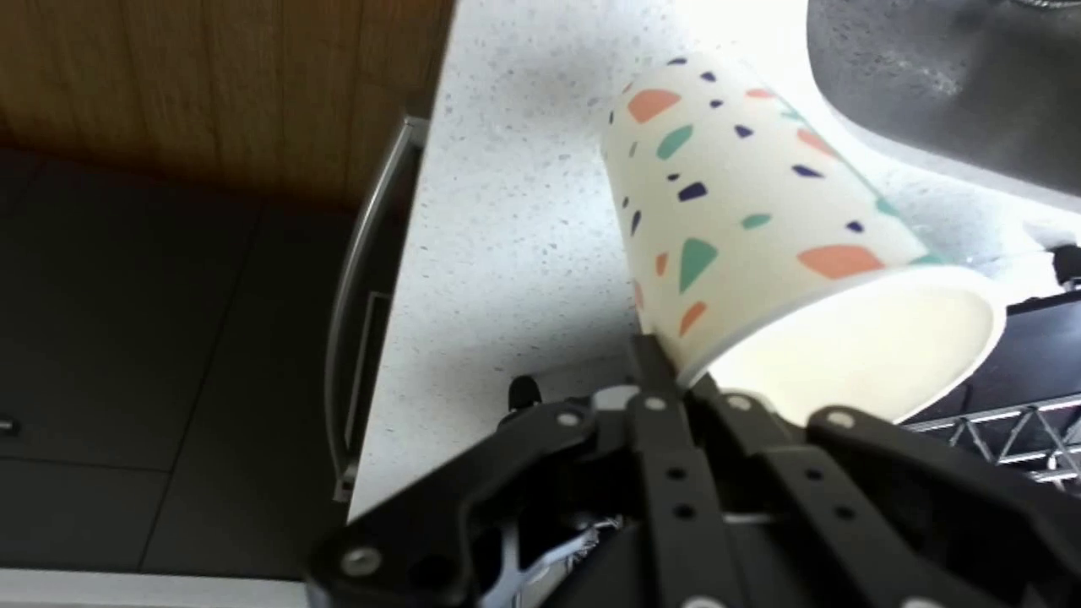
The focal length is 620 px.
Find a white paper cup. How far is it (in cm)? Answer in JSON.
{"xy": [801, 302], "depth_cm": 12.2}
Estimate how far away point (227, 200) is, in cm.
128.3
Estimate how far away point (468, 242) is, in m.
0.30
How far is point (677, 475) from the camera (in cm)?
9.6
